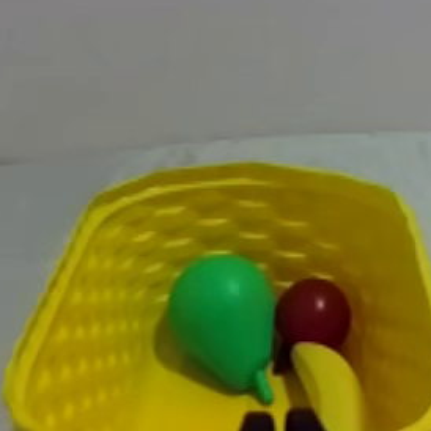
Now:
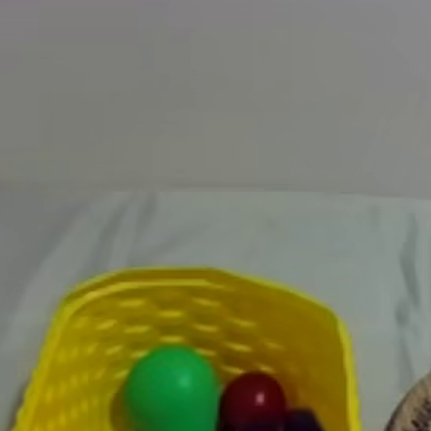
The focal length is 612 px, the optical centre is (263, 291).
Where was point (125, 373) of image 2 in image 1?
[167, 295]
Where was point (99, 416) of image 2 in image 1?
[141, 342]
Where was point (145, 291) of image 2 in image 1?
[182, 196]
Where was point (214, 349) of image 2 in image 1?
[265, 261]
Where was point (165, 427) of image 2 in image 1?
[215, 338]
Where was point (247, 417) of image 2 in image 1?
[307, 326]
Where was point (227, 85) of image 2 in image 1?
[256, 29]
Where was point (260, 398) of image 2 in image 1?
[320, 304]
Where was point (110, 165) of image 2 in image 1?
[145, 126]
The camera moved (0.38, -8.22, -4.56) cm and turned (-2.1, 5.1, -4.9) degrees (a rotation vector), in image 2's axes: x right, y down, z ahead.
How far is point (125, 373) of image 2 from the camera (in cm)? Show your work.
In image 1: (167, 295)
Lens distortion: small
Corrected for the turn = (167, 295) rotated by (2.1, -5.1, 4.9) degrees = (111, 262)
Shift in y = 262 - 373 = -111 px
Pixels from centre = 262 - 291 = -29 px
Depth = (focal length × move down - pixels from centre × move ahead) / shift = (612 × (-8.22) - (-29) × (-4.56)) / (-111) = (-5030.64 - 132.24) / (-111) = -5162.88 / (-111) = 46.5 cm
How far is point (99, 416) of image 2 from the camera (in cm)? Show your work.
In image 1: (141, 342)
Lens distortion: too large to triangulate
Depth by eye ≈ 43.9 cm
